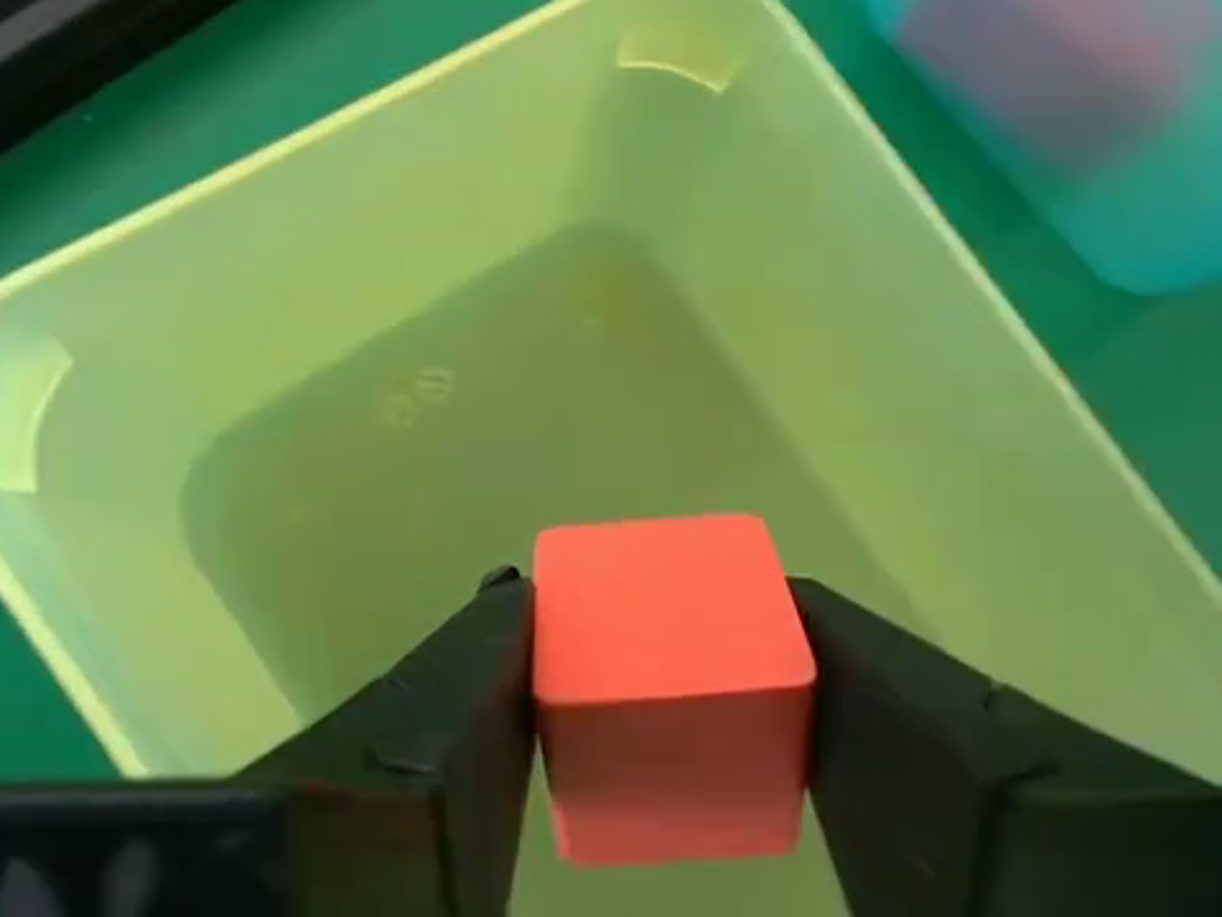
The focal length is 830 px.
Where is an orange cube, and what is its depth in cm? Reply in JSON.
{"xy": [673, 676], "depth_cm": 8.3}
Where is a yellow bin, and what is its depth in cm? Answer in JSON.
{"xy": [100, 383], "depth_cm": 11.3}
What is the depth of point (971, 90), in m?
0.196
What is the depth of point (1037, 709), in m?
0.070
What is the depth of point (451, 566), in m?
0.158
